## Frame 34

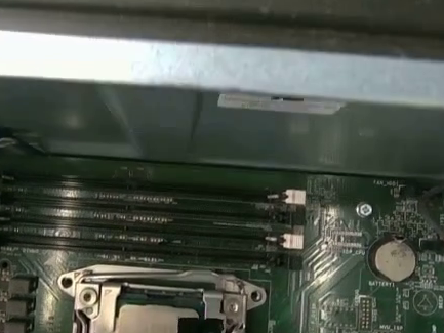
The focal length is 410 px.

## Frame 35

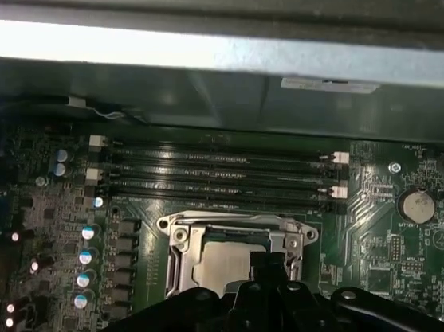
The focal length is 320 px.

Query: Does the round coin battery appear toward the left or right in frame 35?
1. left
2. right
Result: 2. right
